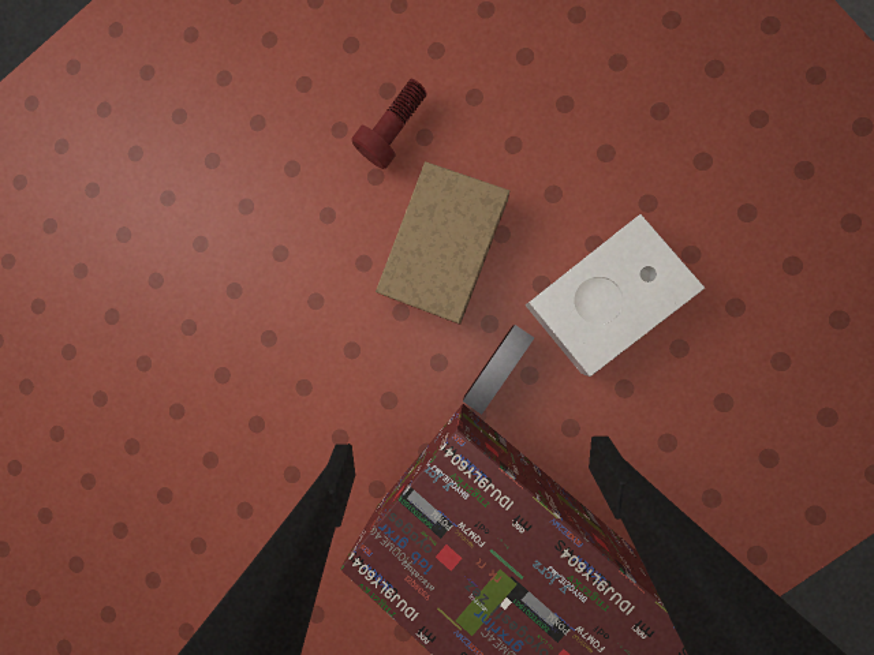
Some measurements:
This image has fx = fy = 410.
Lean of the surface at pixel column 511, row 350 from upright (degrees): 90°
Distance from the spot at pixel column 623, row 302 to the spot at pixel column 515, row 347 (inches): 3 in
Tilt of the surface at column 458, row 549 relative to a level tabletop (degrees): 0°
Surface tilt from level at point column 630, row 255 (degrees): 0°
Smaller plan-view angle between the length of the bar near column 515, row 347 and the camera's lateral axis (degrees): 56°
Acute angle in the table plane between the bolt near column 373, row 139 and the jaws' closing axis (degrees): 50°
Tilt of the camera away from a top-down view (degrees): 6°
